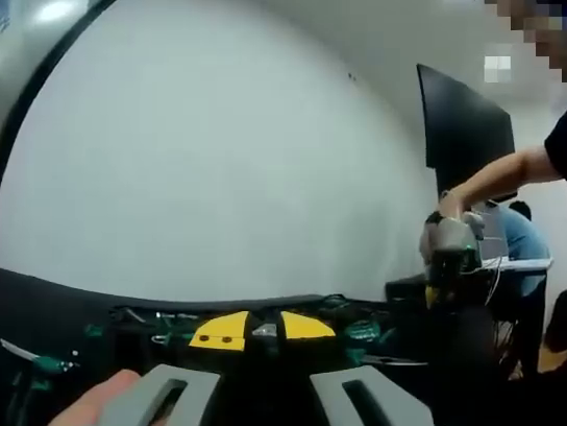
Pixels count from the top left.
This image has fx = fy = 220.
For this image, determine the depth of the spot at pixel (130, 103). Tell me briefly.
Roughly 518 mm from the viewpoint.
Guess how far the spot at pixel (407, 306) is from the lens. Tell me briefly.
Roughly 439 mm.
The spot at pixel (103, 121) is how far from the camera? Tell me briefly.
Depth: 459 mm.
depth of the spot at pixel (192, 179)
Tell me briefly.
Around 638 mm.
